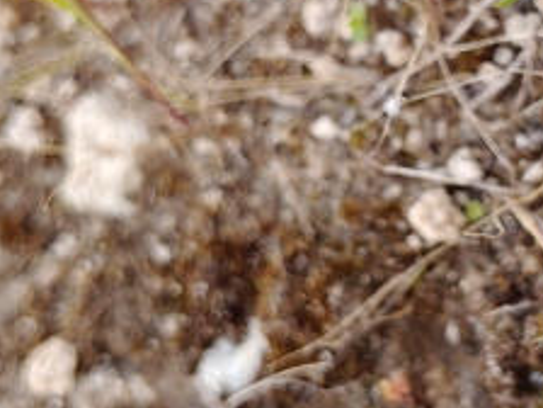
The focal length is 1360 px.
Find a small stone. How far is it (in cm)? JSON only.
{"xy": [103, 156], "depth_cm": 14.5}
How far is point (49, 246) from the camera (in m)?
0.14
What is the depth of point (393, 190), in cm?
13.5
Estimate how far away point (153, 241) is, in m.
0.14
